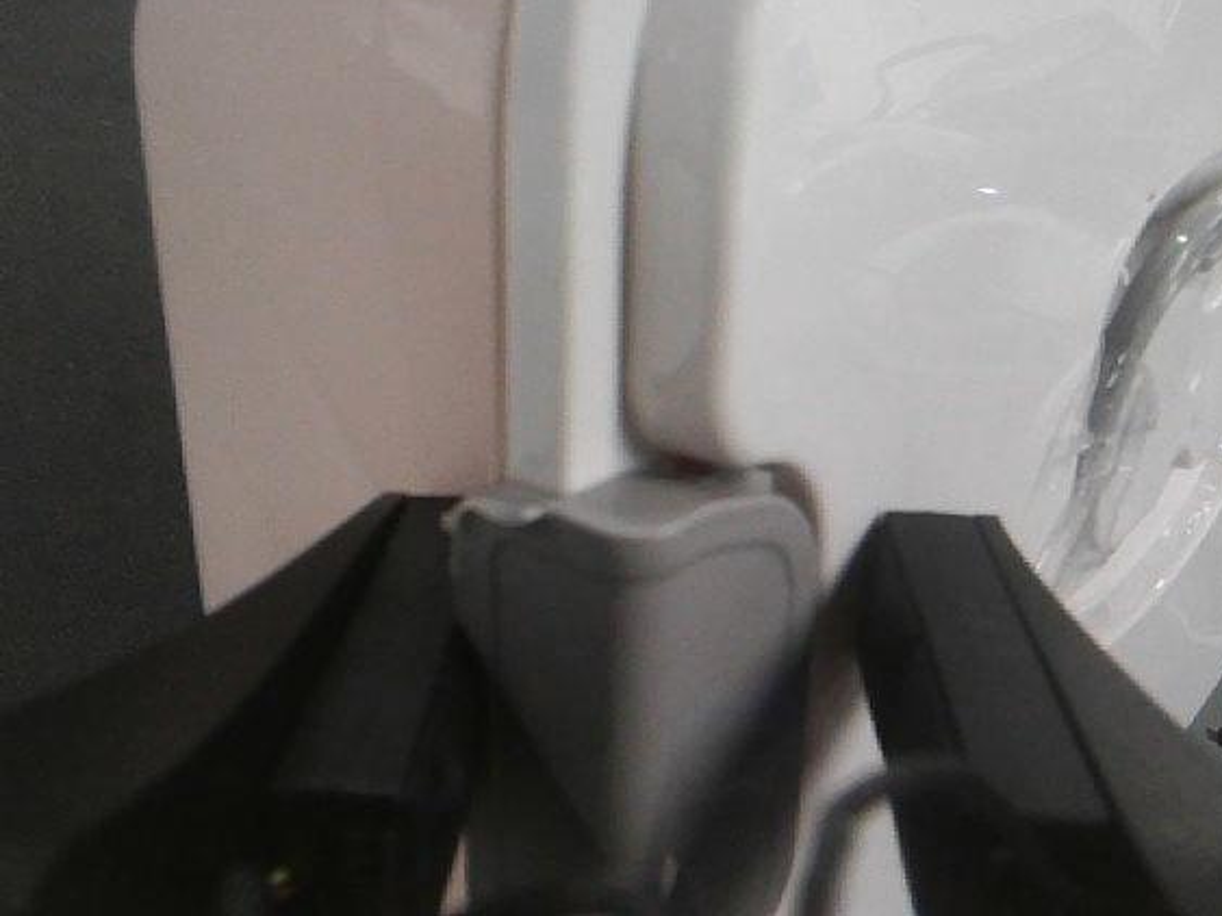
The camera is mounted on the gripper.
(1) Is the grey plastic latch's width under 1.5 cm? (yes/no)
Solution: no
